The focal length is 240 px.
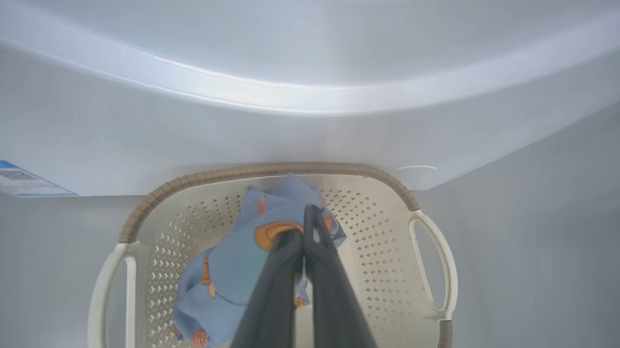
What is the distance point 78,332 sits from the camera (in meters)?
0.255

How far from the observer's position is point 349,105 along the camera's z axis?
180 millimetres

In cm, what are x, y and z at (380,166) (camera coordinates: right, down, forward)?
(8.5, -0.9, 29.5)

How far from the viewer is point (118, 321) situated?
18.1 cm

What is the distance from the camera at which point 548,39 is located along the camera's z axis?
0.143 meters

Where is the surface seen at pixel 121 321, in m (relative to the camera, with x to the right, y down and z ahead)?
(-0.146, 0.115, 0.185)

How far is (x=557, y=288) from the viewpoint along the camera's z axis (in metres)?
0.449

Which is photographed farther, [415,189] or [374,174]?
[415,189]

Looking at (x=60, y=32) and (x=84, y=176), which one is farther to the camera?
(x=84, y=176)

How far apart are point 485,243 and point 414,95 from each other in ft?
1.328

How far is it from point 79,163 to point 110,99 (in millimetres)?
112

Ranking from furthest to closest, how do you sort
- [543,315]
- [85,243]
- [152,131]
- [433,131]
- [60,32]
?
[543,315] > [85,243] > [433,131] > [152,131] > [60,32]

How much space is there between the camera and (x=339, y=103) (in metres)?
0.178

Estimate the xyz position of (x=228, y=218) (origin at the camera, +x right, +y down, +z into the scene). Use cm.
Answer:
(-10.3, 5.7, 31.0)

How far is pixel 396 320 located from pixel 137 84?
1.072 feet

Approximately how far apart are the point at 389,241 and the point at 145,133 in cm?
27.1

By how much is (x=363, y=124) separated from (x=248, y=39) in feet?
0.352

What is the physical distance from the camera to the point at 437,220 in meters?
0.433

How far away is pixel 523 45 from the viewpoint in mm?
148

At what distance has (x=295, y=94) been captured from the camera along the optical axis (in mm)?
166

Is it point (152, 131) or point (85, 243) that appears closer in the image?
point (152, 131)

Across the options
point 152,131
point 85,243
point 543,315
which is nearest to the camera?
point 152,131

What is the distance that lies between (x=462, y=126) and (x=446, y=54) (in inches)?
3.44
